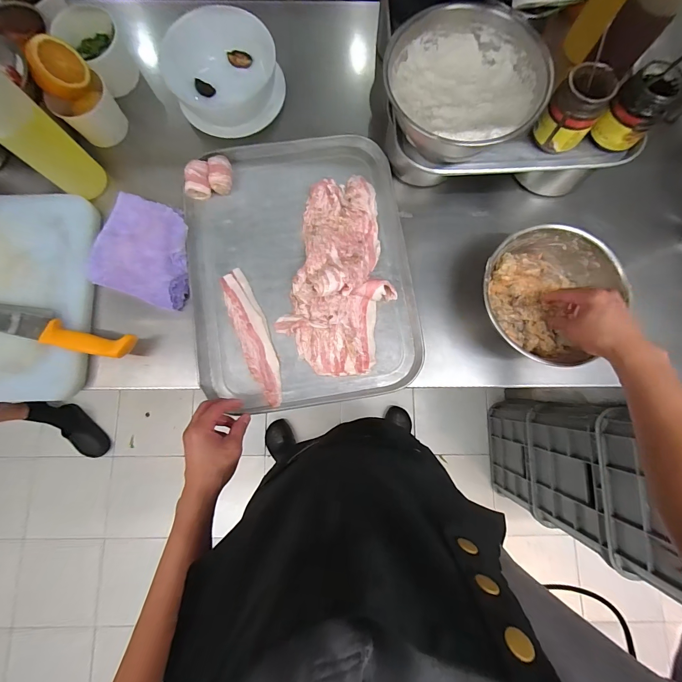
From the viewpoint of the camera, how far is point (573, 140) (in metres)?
0.46

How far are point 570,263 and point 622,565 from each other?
26.48 inches

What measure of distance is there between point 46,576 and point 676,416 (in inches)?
79.91

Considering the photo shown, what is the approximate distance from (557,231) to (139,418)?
1479mm

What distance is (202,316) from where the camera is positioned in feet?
1.80

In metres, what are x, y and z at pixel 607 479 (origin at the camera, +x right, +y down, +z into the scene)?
(0.595, 0.311, 0.752)

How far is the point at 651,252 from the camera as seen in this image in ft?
1.97

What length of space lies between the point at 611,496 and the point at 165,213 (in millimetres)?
1060

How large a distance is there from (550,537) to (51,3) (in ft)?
6.36

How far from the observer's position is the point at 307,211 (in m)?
0.58

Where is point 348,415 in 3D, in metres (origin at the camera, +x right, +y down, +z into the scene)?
(0.030, 0.296, 1.345)

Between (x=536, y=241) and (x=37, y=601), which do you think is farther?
(x=37, y=601)

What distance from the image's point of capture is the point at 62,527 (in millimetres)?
1351

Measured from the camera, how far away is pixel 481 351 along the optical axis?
633 millimetres

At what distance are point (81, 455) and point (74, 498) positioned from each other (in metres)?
0.24

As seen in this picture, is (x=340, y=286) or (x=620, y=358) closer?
(x=620, y=358)

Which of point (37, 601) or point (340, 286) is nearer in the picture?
point (340, 286)

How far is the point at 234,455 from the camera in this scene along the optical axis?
0.43 metres

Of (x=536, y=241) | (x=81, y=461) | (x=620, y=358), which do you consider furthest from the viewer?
(x=81, y=461)

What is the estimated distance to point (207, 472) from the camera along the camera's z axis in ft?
1.33

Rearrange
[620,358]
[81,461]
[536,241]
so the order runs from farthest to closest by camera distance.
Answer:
[81,461], [536,241], [620,358]

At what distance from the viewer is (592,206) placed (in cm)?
59.0

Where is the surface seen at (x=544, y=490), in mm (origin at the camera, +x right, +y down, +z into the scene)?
(593, 436, 983)
